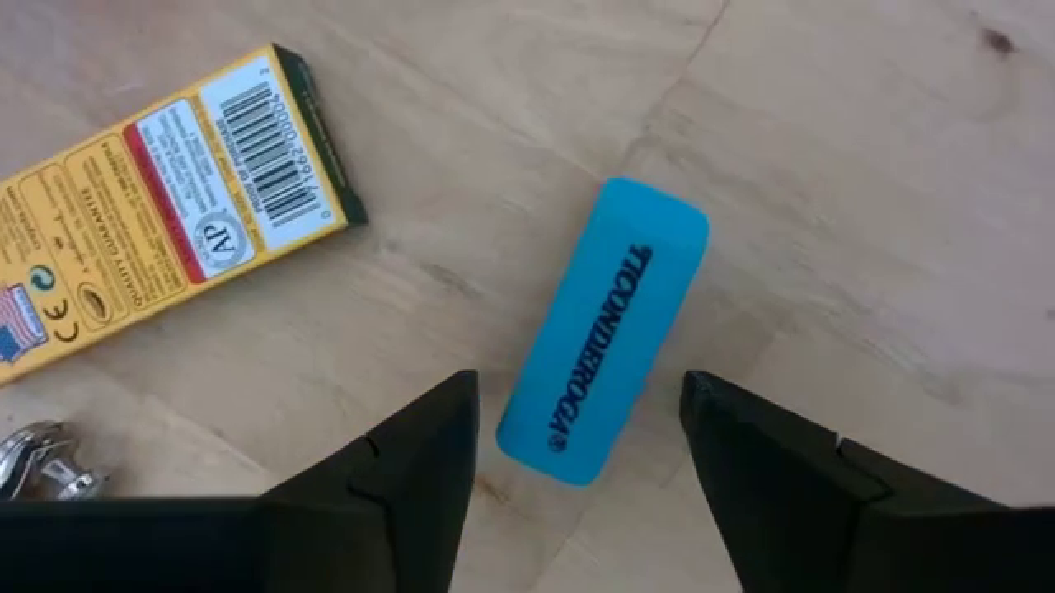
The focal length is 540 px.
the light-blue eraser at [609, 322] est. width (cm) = 2.1
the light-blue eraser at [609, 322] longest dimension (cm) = 5.7
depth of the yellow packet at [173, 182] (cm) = 10.3
